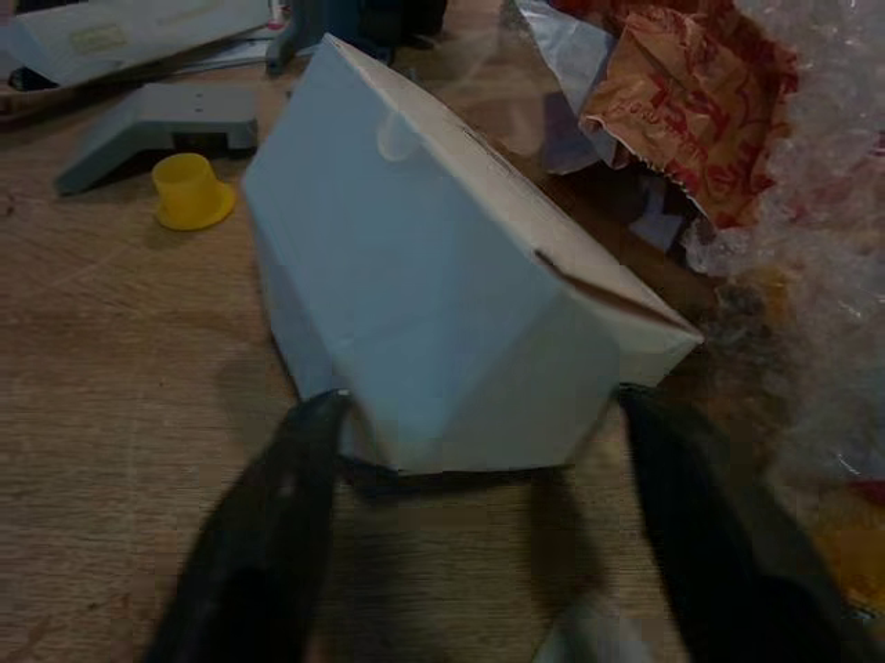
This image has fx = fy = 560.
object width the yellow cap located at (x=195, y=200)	0.027 m
